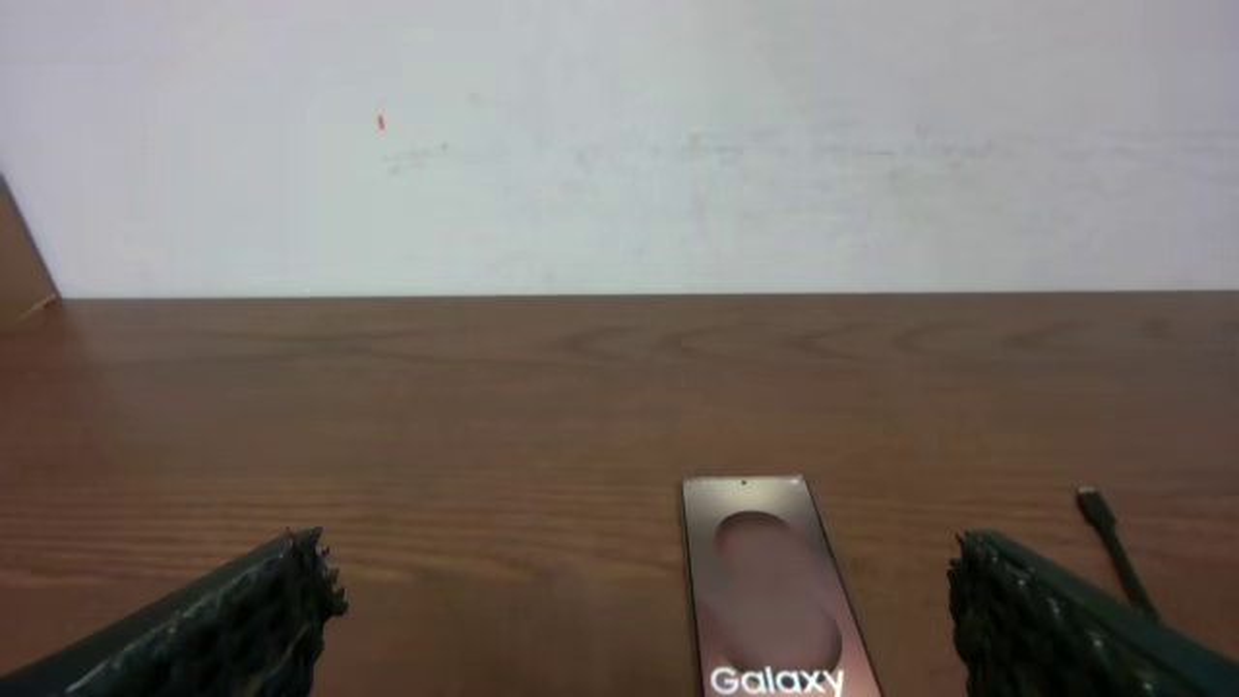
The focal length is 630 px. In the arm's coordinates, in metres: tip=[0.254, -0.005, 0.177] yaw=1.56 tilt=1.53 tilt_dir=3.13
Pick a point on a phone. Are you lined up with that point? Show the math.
Phone: pixel (781, 641)
Spot straight below the gripper: below the picture
Offset right in the picture ≈ 0.074 m
Offset up in the picture ≈ 0.119 m
Picture right, in the arm's axes = (cos(yaw), sin(yaw)) = (cos(1.56), sin(1.56)) = (0.011, 1.000)
Picture up, in the arm's axes = (-sin(yaw), cos(yaw)) = (-1.000, 0.011)
Move = offset right · picture right + offset up · picture up = 0.074 · (0.011, 1.000) + 0.119 · (-1.000, 0.011) = (-0.118, 0.075) m
Goal = tip + move = (0.254, -0.005) + (-0.118, 0.075) = (0.136, 0.070) m
Distance to move = √((-0.118)² + 0.075²) = 0.140 m
Lined up (within 0.02 m)? 0.140 ≥ 0.02, so no
